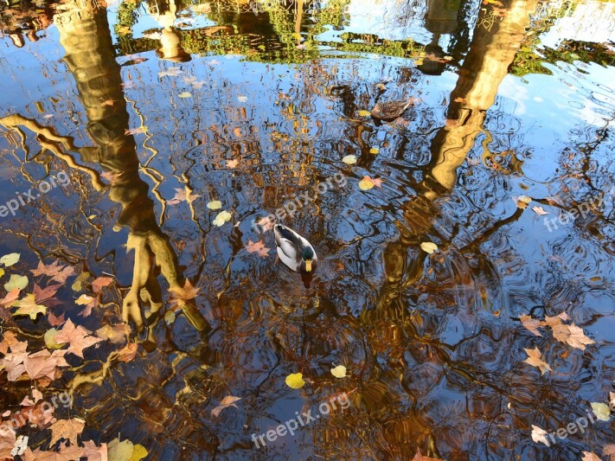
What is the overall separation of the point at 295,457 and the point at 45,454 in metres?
1.58

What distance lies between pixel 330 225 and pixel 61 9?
28.4 ft

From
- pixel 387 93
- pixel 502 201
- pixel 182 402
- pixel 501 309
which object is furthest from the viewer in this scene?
pixel 387 93

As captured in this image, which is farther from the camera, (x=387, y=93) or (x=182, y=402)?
(x=387, y=93)

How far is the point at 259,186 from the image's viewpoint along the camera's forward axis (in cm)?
463

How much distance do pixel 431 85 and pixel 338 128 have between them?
215 cm

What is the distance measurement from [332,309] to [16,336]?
2532mm

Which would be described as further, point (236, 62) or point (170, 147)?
point (236, 62)

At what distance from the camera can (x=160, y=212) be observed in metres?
4.30

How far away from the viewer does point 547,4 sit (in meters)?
9.90

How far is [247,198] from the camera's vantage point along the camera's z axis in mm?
4475

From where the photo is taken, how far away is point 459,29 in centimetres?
840

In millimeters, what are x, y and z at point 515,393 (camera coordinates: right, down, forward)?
(1540, 1207, 2903)

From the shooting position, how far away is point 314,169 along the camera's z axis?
16.0 ft

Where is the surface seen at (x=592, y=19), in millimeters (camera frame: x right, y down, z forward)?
(6620, -4893, 9065)

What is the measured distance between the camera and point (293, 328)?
3.28 metres

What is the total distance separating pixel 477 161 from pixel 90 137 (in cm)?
501

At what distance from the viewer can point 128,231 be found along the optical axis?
408 cm

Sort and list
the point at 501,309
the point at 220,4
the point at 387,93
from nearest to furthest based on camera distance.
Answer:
the point at 501,309 → the point at 387,93 → the point at 220,4

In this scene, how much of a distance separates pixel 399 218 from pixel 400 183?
59 centimetres

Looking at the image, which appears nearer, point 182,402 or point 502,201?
point 182,402

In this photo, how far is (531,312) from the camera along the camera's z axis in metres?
3.43

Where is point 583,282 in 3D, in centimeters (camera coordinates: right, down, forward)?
(258, 49, 366)
